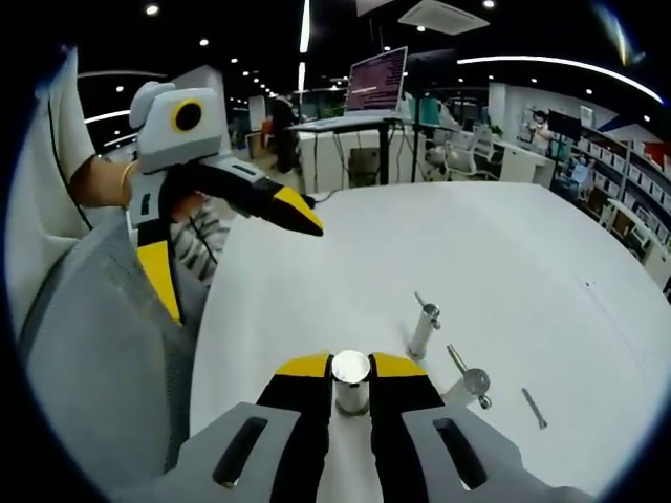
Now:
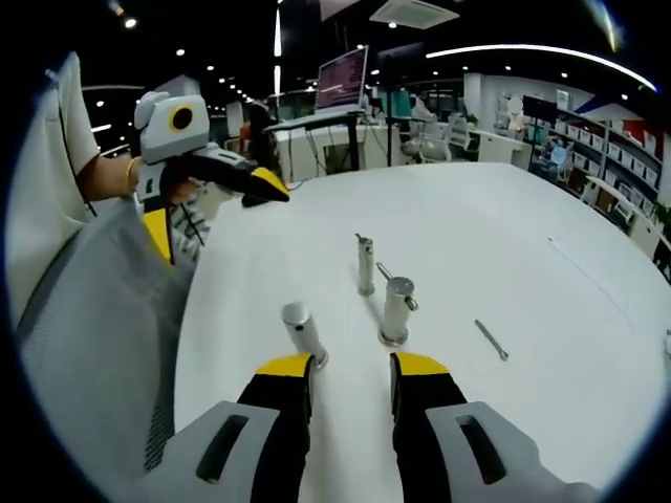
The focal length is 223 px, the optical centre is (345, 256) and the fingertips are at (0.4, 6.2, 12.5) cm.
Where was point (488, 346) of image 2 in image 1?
[530, 415]
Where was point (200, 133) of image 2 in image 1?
[211, 136]
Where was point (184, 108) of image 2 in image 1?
[190, 103]
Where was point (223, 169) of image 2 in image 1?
[238, 185]
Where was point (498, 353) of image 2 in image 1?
[538, 422]
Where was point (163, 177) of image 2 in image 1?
[162, 192]
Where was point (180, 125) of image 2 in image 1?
[186, 125]
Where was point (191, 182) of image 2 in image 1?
[198, 196]
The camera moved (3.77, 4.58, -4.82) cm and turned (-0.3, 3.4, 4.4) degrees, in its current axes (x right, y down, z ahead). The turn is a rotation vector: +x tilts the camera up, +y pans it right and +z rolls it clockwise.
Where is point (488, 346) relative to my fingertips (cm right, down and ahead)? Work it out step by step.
Same point in image 1: (530, 415)
Lens distortion: too large to triangulate
Depth by eye ≈ 16.3 cm
Right of the camera ≈ 13.2 cm
Down from the camera ≈ 8.4 cm
From the fingertips = (right, down, depth) − fingertips = (13.2, 8.4, 16.3) − (0.4, 6.2, 12.5) = (12.8, 2.2, 3.8) cm
Between the fingers? no
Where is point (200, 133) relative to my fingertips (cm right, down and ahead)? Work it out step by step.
Same point in image 1: (211, 136)
Lens distortion: too large to triangulate
Depth by eye ≈ 17.3 cm
Right of the camera ≈ -15.5 cm
Down from the camera ≈ -13.1 cm
From the fingertips = (right, down, depth) − fingertips = (-15.5, -13.1, 17.3) − (0.4, 6.2, 12.5) = (-15.9, -19.3, 4.8) cm
Between the fingers? no
